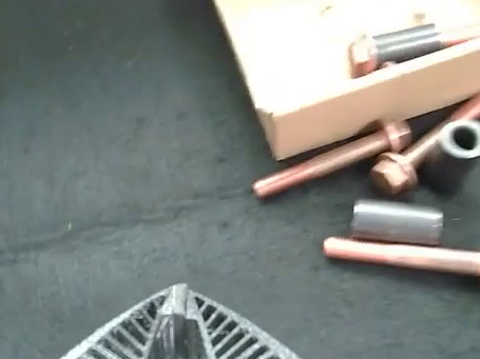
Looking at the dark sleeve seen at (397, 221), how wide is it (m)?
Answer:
I'd put it at 0.017 m.
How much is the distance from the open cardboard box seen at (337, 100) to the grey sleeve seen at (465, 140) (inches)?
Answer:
About 2.2 in, straight-line.
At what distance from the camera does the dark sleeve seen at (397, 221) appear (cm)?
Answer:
19.6 cm.
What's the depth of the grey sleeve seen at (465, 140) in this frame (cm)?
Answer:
Roughly 19.8 cm from the viewpoint.
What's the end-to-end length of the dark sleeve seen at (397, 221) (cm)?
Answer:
Best guess, 3.6 cm.
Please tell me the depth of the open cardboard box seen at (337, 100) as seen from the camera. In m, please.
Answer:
About 0.203 m from the camera.
